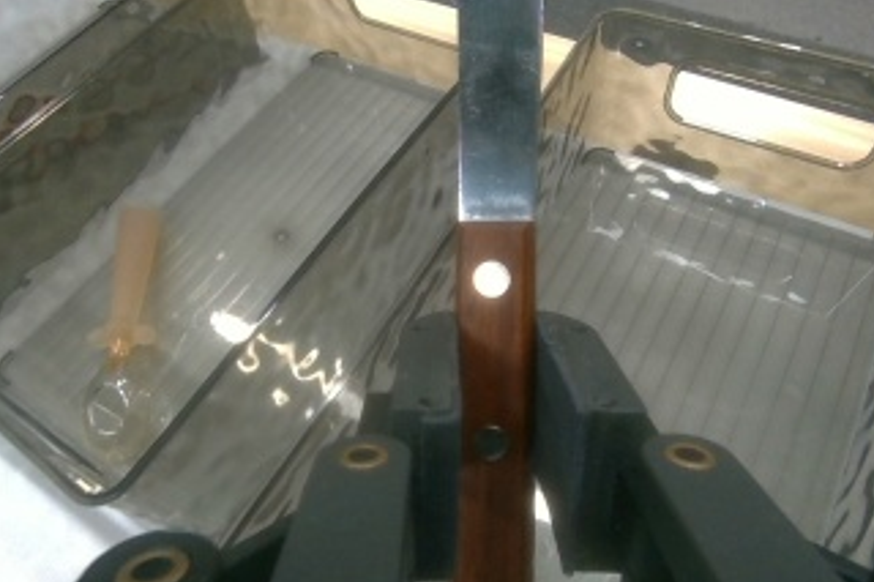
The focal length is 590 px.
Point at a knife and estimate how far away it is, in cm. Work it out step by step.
Location: (492, 331)
Opposite edges: (456, 319), (533, 320)
Apparent size = sqrt((533 - 456)**2 + (320 - 319)**2) = 77 px
True size ~ 1.2 cm
Depth = focal length * true size / apparent size = 590 * 1.2 / 77 = 9.2 cm
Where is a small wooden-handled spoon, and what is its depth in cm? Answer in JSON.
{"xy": [121, 331], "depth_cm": 25.9}
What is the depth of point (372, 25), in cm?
33.4
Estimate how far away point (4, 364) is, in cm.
27.5
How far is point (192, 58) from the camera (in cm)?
30.1
